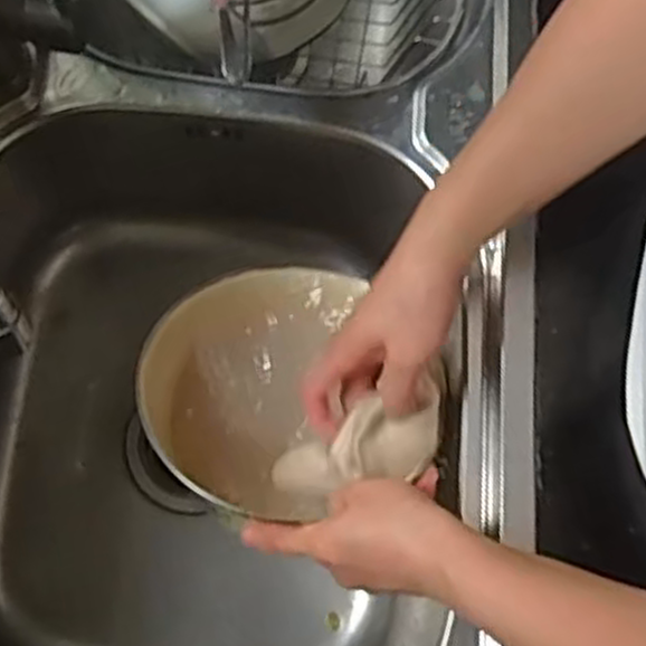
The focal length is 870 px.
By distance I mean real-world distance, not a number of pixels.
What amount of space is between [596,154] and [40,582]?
48.1 centimetres

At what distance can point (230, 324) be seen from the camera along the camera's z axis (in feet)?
2.003

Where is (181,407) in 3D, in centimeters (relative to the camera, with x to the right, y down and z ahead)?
(-10.0, 5.9, 59.7)

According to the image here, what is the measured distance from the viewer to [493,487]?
52.0 cm

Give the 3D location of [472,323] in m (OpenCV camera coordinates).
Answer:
(0.091, 0.000, 0.562)

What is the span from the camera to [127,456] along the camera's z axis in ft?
2.277

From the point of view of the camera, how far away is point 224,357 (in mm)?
608

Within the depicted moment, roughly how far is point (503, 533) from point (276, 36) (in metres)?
0.385

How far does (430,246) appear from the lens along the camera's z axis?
47.2 centimetres

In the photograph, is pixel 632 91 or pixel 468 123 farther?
pixel 468 123

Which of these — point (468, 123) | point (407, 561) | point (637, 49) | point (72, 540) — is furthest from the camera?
point (72, 540)

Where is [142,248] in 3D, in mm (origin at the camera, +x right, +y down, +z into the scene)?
(-149, -61, 695)

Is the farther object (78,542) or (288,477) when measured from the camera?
(78,542)

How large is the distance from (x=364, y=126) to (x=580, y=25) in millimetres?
188

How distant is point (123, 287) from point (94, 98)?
0.176m

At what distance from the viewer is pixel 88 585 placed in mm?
642

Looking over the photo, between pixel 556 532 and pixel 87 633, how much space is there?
34.0 centimetres

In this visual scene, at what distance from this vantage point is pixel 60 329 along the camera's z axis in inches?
26.90

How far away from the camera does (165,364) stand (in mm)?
598

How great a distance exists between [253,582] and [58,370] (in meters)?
0.228

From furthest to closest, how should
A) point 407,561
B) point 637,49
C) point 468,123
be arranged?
point 468,123 > point 407,561 > point 637,49

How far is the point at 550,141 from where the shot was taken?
1.465 ft

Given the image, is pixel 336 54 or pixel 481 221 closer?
pixel 481 221
